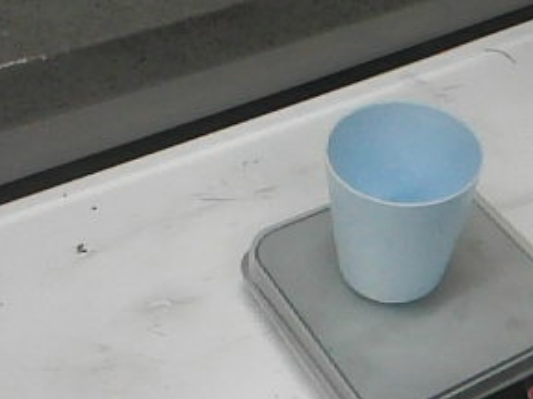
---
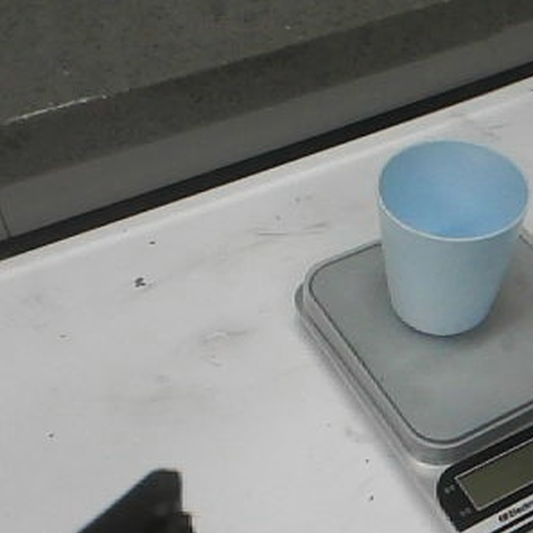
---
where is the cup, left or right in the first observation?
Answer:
right
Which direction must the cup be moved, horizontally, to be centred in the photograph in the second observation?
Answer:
left
